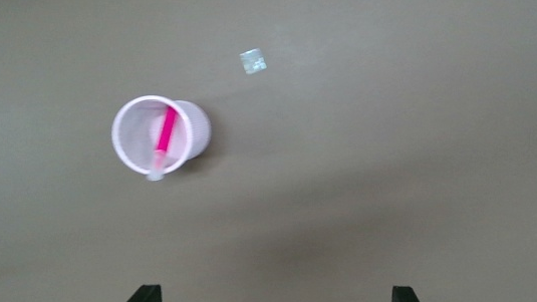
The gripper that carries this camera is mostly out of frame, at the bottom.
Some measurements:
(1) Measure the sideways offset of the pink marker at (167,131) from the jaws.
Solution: Left by 150 mm
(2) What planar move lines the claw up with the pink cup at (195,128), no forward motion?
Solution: Left by 119 mm, up by 58 mm
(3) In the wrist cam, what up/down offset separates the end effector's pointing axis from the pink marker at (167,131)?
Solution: Up by 55 mm
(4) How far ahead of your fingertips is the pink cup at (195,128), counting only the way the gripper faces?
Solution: 307 mm
